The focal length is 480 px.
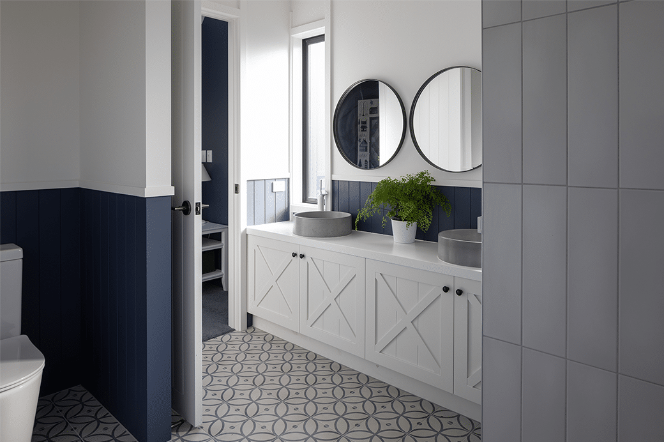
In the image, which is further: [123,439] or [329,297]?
[329,297]

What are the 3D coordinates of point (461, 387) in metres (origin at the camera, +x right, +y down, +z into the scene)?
(0.62, 0.79, 2.29)

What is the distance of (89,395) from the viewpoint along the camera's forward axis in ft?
8.26

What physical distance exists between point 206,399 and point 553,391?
197cm

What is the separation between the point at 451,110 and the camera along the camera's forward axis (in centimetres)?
269

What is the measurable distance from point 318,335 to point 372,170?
3.64 feet

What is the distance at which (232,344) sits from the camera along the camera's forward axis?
3.26 m

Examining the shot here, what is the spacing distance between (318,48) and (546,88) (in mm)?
2860

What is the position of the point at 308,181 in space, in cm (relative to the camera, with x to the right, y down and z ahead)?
(-19, -31, 378)

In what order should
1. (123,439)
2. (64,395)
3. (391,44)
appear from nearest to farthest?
(123,439), (64,395), (391,44)

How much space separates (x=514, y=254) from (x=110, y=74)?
1963 mm

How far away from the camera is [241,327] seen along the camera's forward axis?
351 centimetres

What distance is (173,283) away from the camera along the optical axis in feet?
7.64

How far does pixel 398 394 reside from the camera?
260 centimetres

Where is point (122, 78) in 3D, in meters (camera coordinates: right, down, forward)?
(-0.91, -0.62, 2.08)

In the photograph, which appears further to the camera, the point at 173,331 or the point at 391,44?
the point at 391,44

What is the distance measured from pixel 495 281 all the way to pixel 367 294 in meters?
1.61

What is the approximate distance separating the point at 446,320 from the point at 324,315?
0.87 metres

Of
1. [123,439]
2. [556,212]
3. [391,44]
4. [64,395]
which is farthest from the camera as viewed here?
[391,44]

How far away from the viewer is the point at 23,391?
1732 mm

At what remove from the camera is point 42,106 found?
2.38 m

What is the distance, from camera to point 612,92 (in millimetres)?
903
